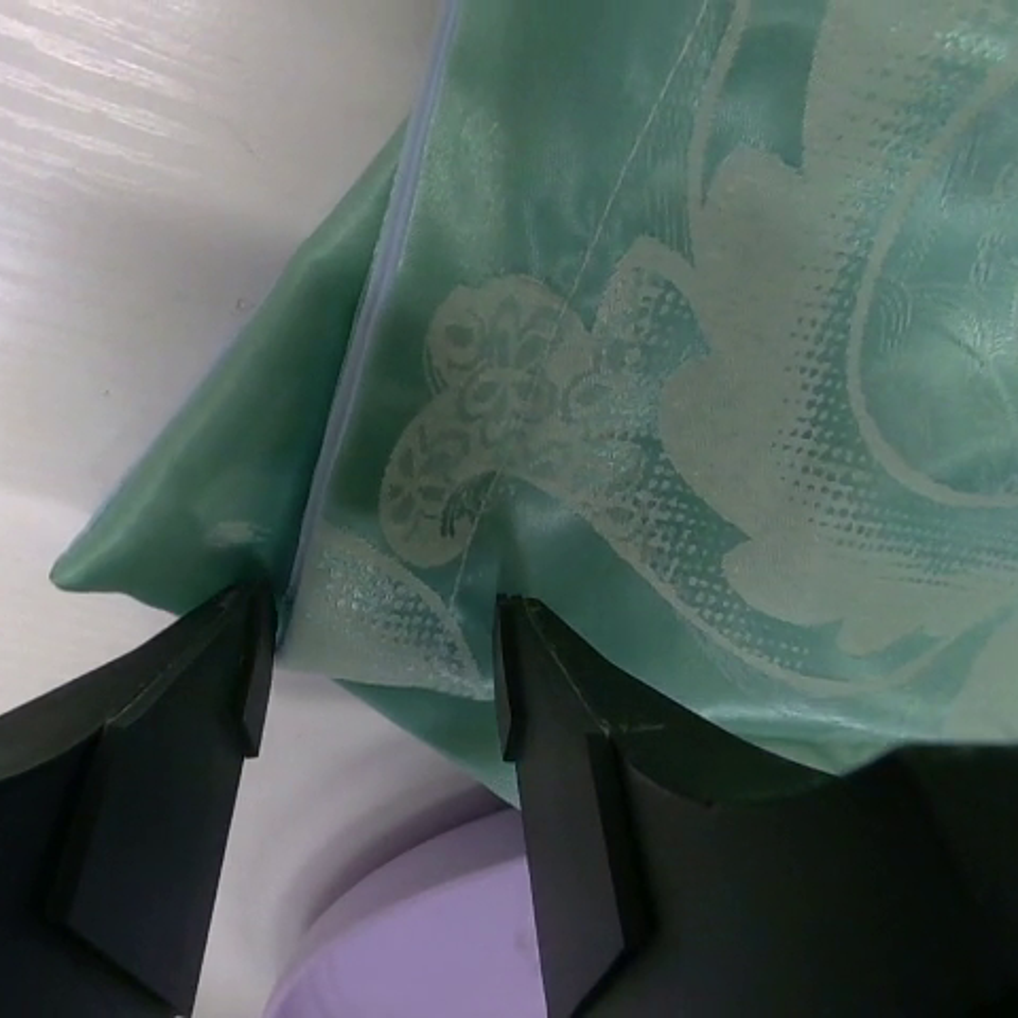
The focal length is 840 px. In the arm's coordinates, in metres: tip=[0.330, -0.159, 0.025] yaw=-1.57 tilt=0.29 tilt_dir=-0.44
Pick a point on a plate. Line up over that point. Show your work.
Plate: pixel (433, 934)
Spot straight below the gripper: (377, 609)
Gap right in the picture ≈ 0.014 m
Gap up in the picture ≈ -0.129 m
Picture right, in the arm's axes = (cos(yaw), sin(yaw)) = (cos(-1.57), sin(-1.57)) = (0.001, -1.000)
Picture up, in the arm's axes = (-sin(yaw), cos(yaw)) = (1.000, 0.001)
Move = gap right × picture right + gap up × picture up = 0.014 × (0.001, -1.000) + (-0.129) × (1.000, 0.001) = (-0.129, -0.014) m
Target = tip + move = (0.330, -0.159) + (-0.129, -0.014) = (0.201, -0.173) m
Length of the move = √((-0.129)² + (-0.014)²) = 0.130 m
Already lined up (within 0.02 m)? 0.130 ≥ 0.02, so no
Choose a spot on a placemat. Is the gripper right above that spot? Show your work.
Placemat: pixel (751, 319)
Spot straight below the gripper: (377, 609)
Gap right in the picture ≈ 0.060 m
Gap up in the picture ≈ 0.050 m
Picture right, in the arm's axes = (cos(yaw), sin(yaw)) = (cos(-1.57), sin(-1.57)) = (0.001, -1.000)
Picture up, in the arm's axes = (-sin(yaw), cos(yaw)) = (1.000, 0.001)
Move = gap right × picture right + gap up × picture up = 0.060 × (0.001, -1.000) + 0.050 × (1.000, 0.001) = (0.050, -0.060) m
Target = tip + move = (0.330, -0.159) + (0.050, -0.060) = (0.380, -0.219) m
Length of the move = √(0.050² + (-0.060)²) = 0.078 m
Lined up (within 0.02 m)? 0.078 ≥ 0.02, so no
